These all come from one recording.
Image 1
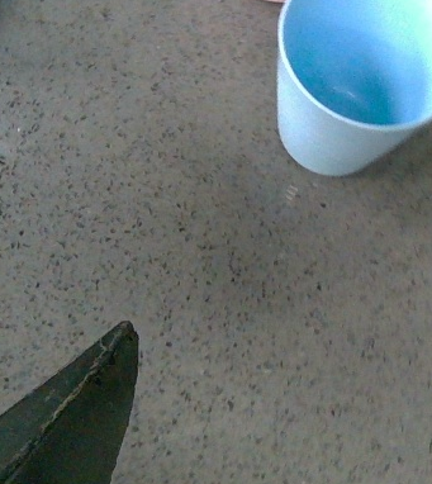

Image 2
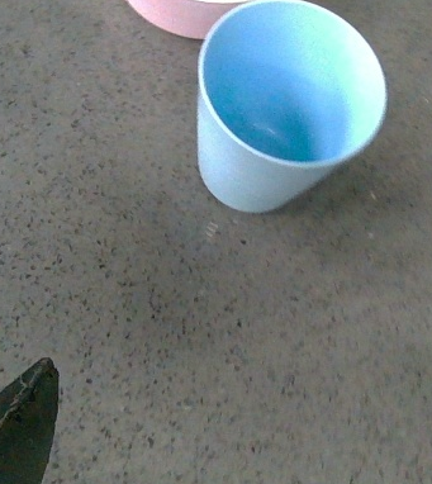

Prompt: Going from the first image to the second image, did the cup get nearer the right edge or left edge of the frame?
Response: left edge

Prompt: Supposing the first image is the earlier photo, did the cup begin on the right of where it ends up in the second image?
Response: yes

